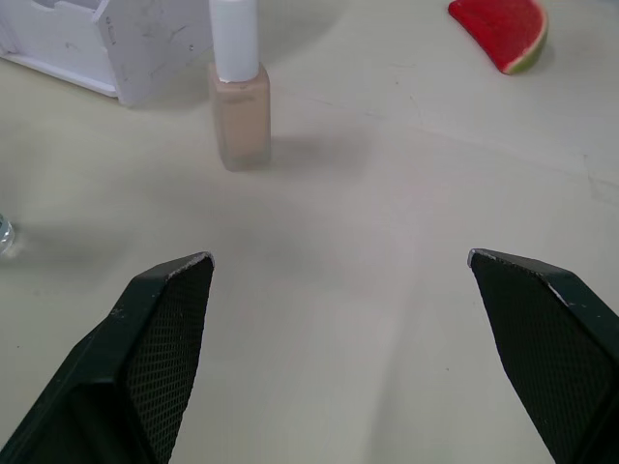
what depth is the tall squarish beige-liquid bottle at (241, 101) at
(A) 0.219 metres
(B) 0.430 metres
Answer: (A) 0.219 metres
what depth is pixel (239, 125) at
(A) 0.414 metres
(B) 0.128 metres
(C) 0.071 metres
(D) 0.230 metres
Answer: (D) 0.230 metres
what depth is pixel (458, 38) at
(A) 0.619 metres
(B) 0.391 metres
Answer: (B) 0.391 metres
